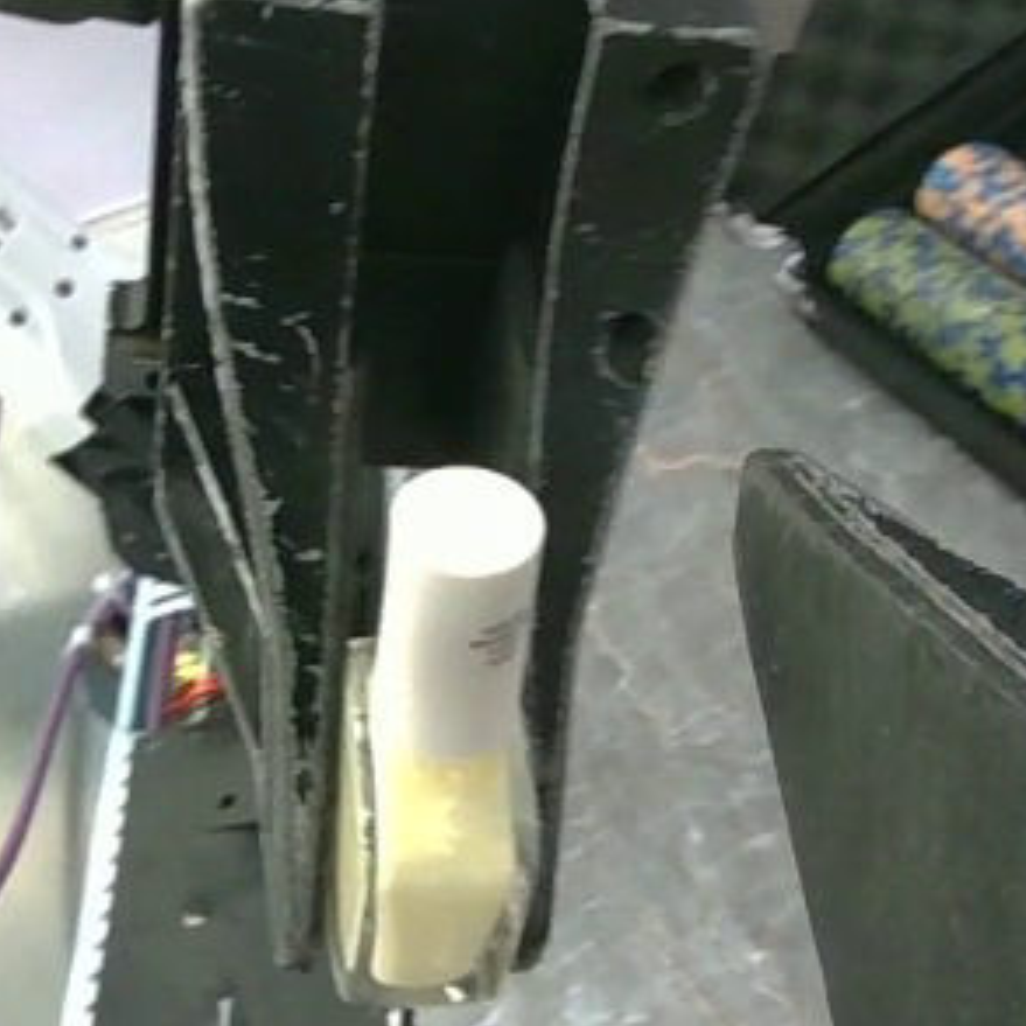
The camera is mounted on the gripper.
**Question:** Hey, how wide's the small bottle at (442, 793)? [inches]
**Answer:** Approximately 0.9 in

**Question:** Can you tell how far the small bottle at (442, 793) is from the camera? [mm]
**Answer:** Approximately 167 mm

